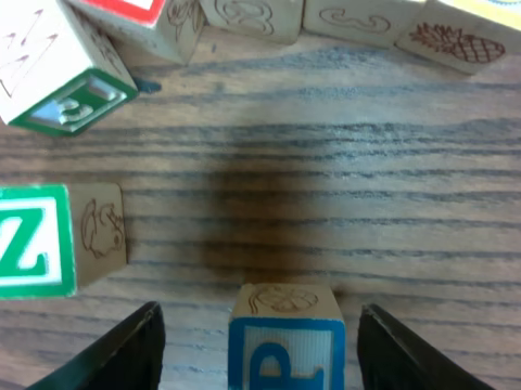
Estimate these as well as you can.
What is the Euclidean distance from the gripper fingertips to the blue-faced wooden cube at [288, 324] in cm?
1.1 cm
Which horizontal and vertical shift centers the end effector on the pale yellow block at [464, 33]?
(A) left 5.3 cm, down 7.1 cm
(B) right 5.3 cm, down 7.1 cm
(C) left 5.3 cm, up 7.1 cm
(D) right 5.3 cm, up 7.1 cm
D
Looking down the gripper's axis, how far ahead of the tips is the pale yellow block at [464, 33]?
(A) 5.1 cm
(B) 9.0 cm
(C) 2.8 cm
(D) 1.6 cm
C
